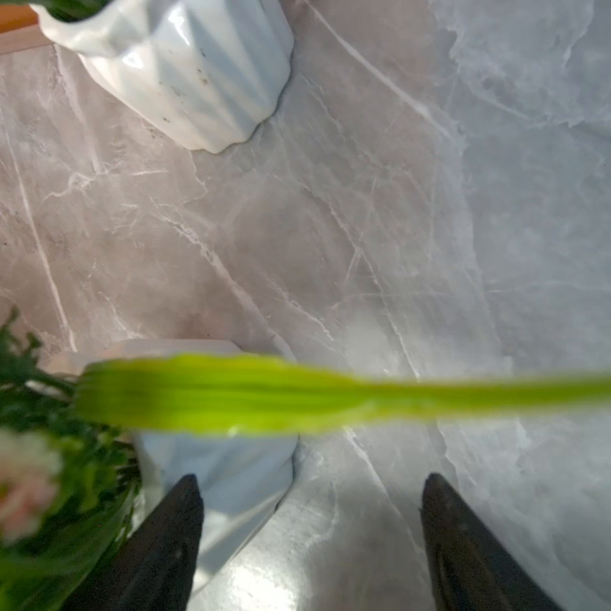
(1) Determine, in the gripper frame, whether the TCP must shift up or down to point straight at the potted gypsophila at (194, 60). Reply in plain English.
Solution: To aim directly at the potted gypsophila at (194, 60), the end effector must shift, in its own frame, up.
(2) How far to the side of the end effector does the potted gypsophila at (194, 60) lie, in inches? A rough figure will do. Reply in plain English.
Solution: The left/right gap between the gripper fingers and the potted gypsophila at (194, 60) measures 2 inches left.
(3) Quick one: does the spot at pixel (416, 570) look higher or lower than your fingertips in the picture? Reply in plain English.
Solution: In the picture, the spot at pixel (416, 570) appears lower than the fingertips.
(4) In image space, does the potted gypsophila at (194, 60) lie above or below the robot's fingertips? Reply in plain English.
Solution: In the photo, the potted gypsophila at (194, 60) is above the robot's fingertips.
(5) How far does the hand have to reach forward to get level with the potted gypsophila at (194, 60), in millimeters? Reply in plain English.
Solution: For the fingertips to be even with the potted gypsophila at (194, 60), the arm must advance 105 millimeters.
